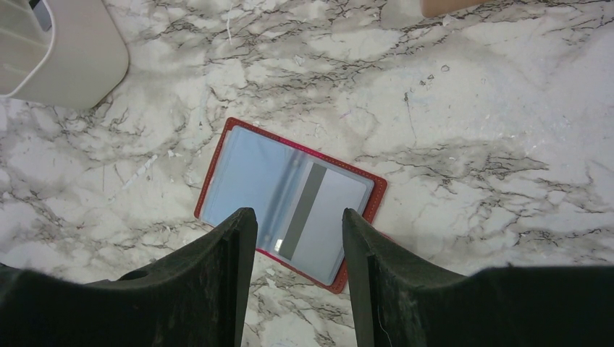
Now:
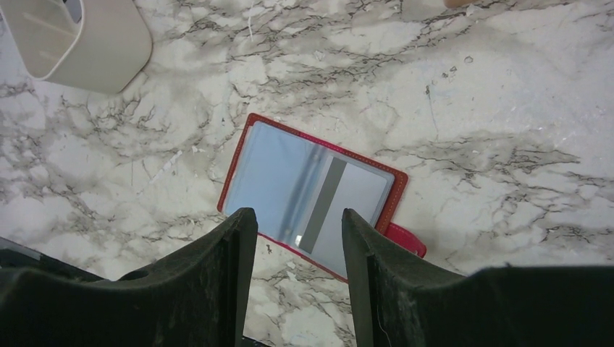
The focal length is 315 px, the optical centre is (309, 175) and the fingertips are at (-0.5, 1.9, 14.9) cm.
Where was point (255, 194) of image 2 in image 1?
[233, 199]
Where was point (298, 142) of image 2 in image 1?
[278, 147]
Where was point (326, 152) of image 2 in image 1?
[306, 157]
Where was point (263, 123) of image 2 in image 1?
[242, 128]
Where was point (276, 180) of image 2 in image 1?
[256, 185]
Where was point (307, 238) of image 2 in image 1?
[287, 245]
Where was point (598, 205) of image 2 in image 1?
[565, 210]
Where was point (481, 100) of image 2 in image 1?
[457, 108]
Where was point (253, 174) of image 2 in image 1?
[231, 179]
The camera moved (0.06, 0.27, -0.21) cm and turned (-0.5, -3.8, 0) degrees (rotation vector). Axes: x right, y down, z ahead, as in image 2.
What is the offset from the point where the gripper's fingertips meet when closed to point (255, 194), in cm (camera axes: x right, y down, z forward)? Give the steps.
In image 1: (233, 199)
Lens distortion: small
Corrected for the turn = (233, 199) rotated by (0.5, 3.8, 0) degrees = (255, 196)
Disparity in y = 196 - 194 = 2 px, too small to triangulate
Depth ~ 28.5 cm
Right of the camera = (x - centre x) * depth / focal length = (255 - 309) * 28.5 / 315 = -4.9 cm
Down from the camera = (y - centre y) * depth / focal length = (194 - 175) * 28.5 / 315 = 1.7 cm
From the fingertips = (right, down, depth) - fingertips = (-4.9, 1.7, 28.5) - (-0.5, 1.9, 14.9) = (-4.4, -0.2, 13.6) cm
Between the fingers? no
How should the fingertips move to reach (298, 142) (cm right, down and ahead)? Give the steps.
In image 1: (278, 147)
Lens distortion: small
Corrected for the turn = (278, 147) rotated by (0.5, 3.8, 0) degrees = (299, 144)
Disparity in y = 144 - 142 = 2 px, too small to triangulate
Depth ~ 27.2 cm
Right of the camera = (x - centre x) * depth / focal length = (298 - 309) * 27.2 / 315 = -0.9 cm
Down from the camera = (y - centre y) * depth / focal length = (142 - 175) * 27.2 / 315 = -2.8 cm
From the fingertips = (right, down, depth) - fingertips = (-0.9, -2.8, 27.2) - (-0.5, 1.9, 14.9) = (-0.4, -4.7, 12.3) cm
Between the fingers? no
